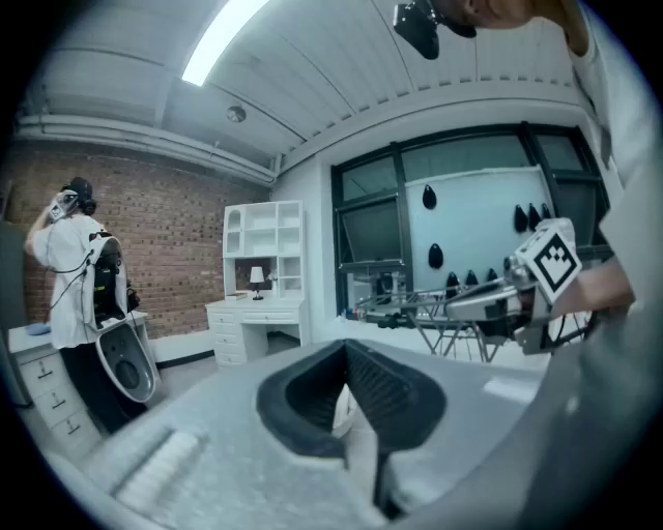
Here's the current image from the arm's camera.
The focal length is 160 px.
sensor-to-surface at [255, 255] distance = 1.7 m
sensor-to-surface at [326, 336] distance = 1.8 m
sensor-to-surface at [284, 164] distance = 2.2 m
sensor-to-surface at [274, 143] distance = 1.8 m
